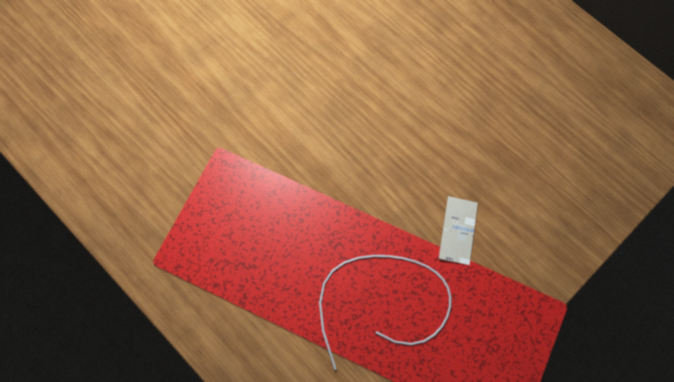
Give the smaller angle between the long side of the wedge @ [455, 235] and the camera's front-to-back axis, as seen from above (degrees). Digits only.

13

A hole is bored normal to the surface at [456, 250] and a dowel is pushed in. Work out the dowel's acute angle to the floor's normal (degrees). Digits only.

8

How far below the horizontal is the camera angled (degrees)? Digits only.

72

